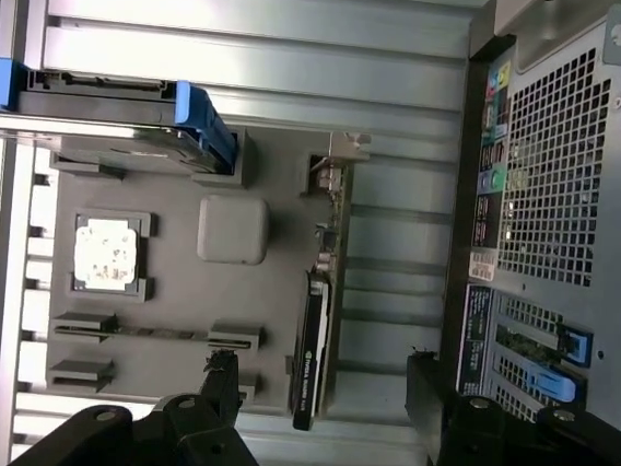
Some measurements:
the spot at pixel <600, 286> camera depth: 0.18 meters
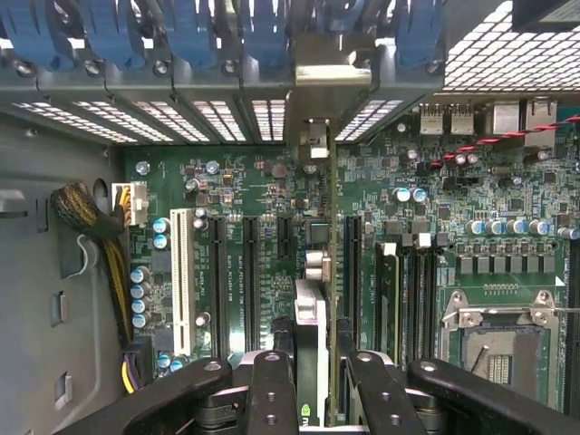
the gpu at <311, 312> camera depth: 0.13 meters
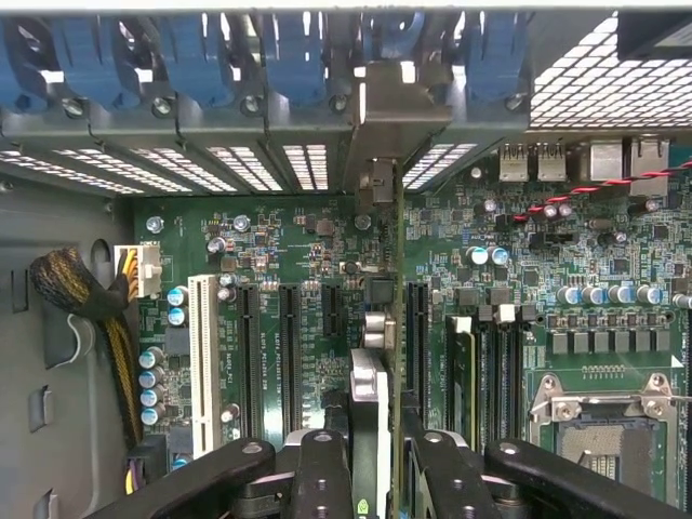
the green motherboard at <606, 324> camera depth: 0.21 meters
